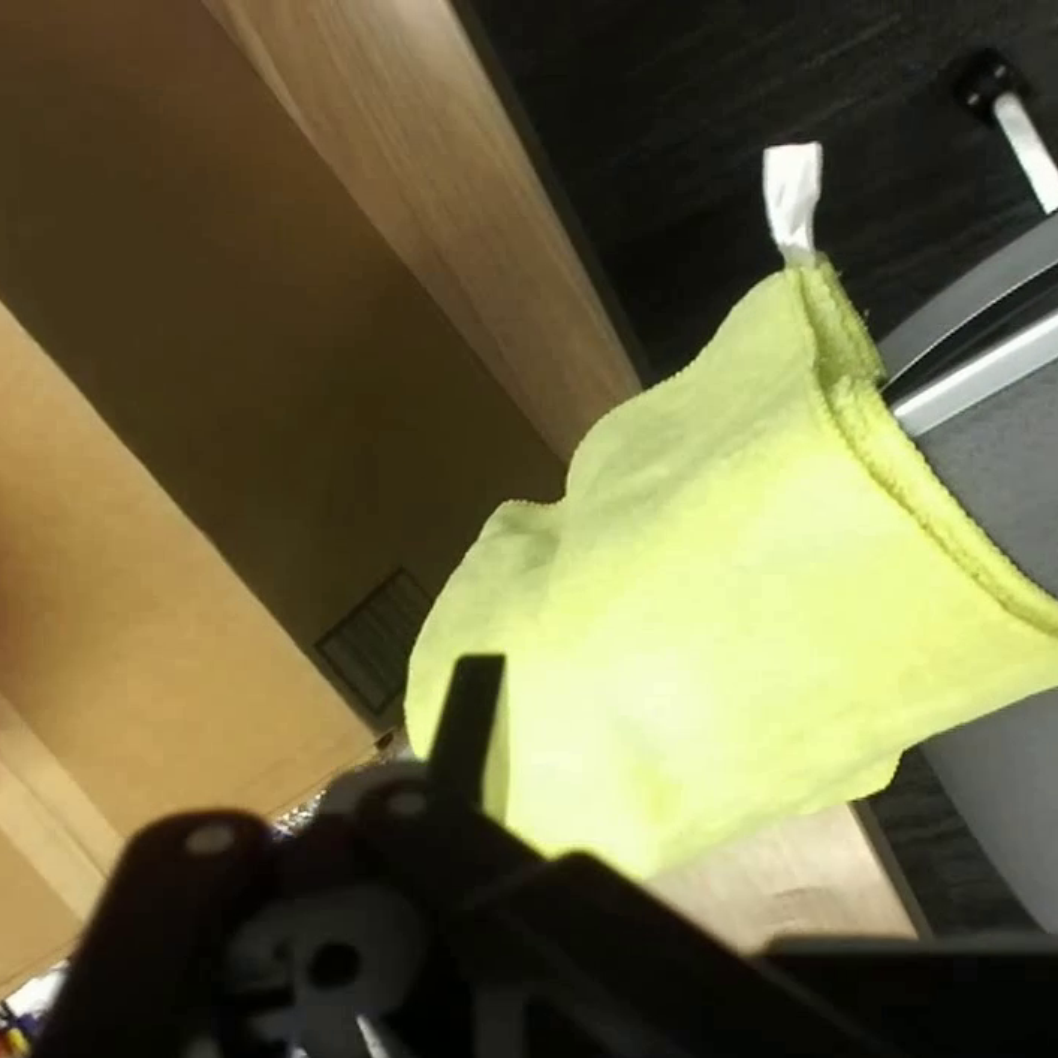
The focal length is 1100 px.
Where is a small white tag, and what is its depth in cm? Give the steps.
Location: (790, 193)
Edges: (792, 144), (792, 265)
Size in the image = 265 - 144 = 121 px
Actual size ≈ 3.5 cm
Distance = focal length · actual size / size in the image = 1100 · 3.5 / 121 = 31.8 cm
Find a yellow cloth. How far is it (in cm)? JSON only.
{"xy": [716, 599], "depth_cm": 24.8}
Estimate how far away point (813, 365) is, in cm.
26.1
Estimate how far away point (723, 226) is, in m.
1.285
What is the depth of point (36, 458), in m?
0.416
